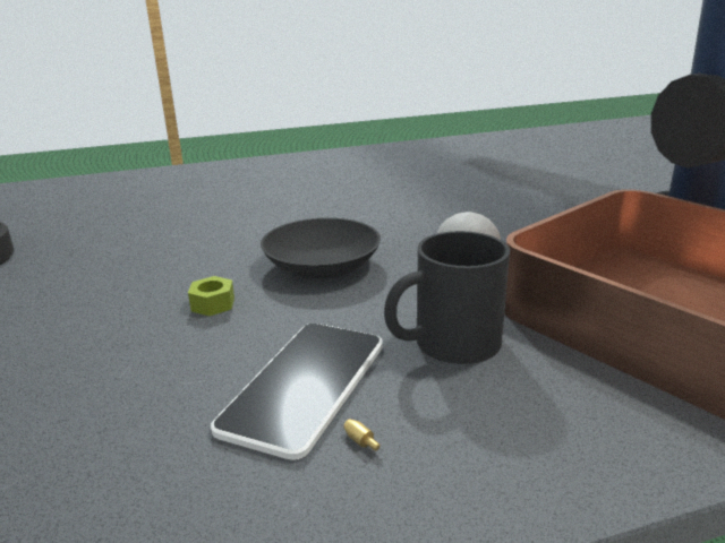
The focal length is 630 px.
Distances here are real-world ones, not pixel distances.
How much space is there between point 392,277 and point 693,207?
12.07 inches

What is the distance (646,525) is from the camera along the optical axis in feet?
1.176

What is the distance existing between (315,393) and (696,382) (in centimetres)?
27.2

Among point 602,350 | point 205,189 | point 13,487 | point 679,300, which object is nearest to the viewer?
point 13,487

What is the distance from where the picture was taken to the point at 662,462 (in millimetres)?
403

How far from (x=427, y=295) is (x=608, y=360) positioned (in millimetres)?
152

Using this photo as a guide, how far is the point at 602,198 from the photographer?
0.646 m

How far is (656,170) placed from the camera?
0.954 meters

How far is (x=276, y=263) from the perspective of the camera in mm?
629

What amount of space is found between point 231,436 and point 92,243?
0.426 metres

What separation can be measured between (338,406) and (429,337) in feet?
0.334

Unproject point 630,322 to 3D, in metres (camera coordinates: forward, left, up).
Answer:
(0.473, -0.201, -0.039)

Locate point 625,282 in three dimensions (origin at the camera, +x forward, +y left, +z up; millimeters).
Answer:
(621, -259, -11)

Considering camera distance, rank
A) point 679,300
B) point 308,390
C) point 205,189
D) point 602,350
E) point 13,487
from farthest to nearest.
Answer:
1. point 205,189
2. point 679,300
3. point 602,350
4. point 308,390
5. point 13,487

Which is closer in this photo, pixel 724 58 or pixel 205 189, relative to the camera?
pixel 724 58

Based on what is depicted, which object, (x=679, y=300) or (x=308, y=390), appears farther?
(x=679, y=300)

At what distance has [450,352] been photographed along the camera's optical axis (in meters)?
0.504

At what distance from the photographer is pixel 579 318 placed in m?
0.508

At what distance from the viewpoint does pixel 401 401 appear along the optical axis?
0.466 meters

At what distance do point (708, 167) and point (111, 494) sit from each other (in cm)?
63.7

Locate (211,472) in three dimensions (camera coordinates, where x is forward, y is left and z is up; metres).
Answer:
(0.405, 0.097, -0.129)

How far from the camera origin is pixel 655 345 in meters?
0.463

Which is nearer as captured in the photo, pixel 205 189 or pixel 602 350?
pixel 602 350
